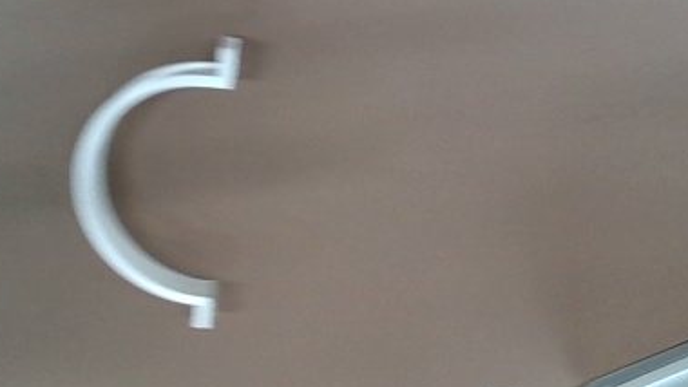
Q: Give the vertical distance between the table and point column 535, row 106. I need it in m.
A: Roughly 0.000 m
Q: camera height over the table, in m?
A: Roughly 0.426 m
